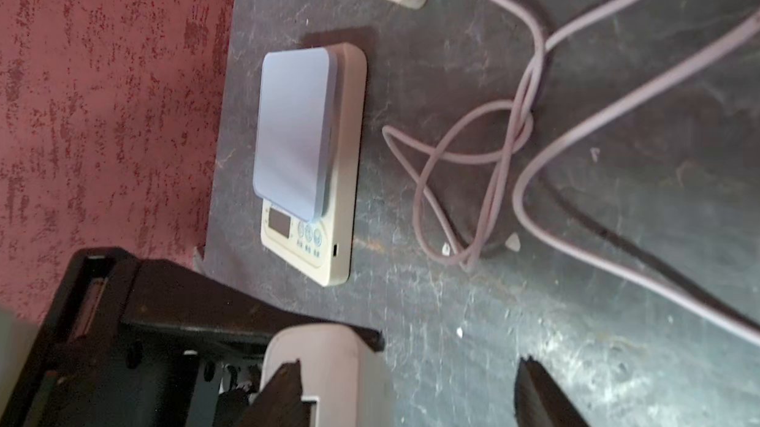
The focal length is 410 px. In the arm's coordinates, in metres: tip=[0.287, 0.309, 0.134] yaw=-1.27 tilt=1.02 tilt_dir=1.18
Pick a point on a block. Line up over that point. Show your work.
Block: pixel (337, 405)
Where the gripper would land: (633, 311)
Error right in the picture ≈ -0.013 m
Error up in the picture ≈ -0.005 m
Picture right, in the arm's axes = (cos(yaw), sin(yaw)) = (cos(-1.27), sin(-1.27)) = (0.296, -0.955)
Picture up, in the arm's axes = (-sin(yaw), cos(yaw)) = (0.955, 0.296)
Move = error right * picture right + error up * picture up = -0.013 * (0.296, -0.955) + (-0.005) * (0.955, 0.296) = (-0.009, 0.011) m
Target = tip + move = (0.287, 0.309) + (-0.009, 0.011) = (0.278, 0.320) m
Distance to move = sqrt((-0.009)^2 + 0.011^2) = 0.014 m
Lined up before the move (within 0.02 m)? 0.014 < 0.02, so yes
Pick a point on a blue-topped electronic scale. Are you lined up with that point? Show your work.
Blue-topped electronic scale: pixel (306, 151)
Where the gripper would land: (633, 311)
Error right in the picture ≈ -0.214 m
Error up in the picture ≈ 0.077 m
Picture right, in the arm's axes = (cos(yaw), sin(yaw)) = (cos(-1.27), sin(-1.27)) = (0.296, -0.955)
Picture up, in the arm's axes = (-sin(yaw), cos(yaw)) = (0.955, 0.296)
Move = error right * picture right + error up * picture up = -0.214 * (0.296, -0.955) + 0.077 * (0.955, 0.296) = (0.010, 0.227) m
Target = tip + move = (0.287, 0.309) + (0.010, 0.227) = (0.297, 0.536) m
Distance to move = sqrt(0.010^2 + 0.227^2) = 0.227 m
Lined up (within 0.02 m)? 0.227 >= 0.02, so no
